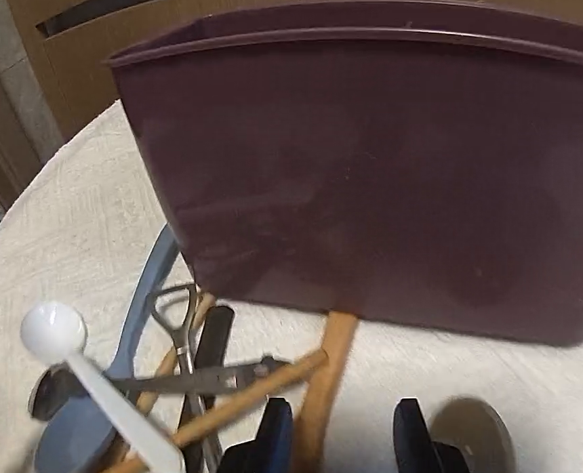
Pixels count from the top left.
| the spot at pixel (223, 65) z distance from camera | 9.8 centimetres |
| the spot at pixel (510, 314) depth value | 12.8 centimetres |
| straight-line distance the spot at pixel (223, 65) to the spot at pixel (571, 103) | 8.2 centimetres |
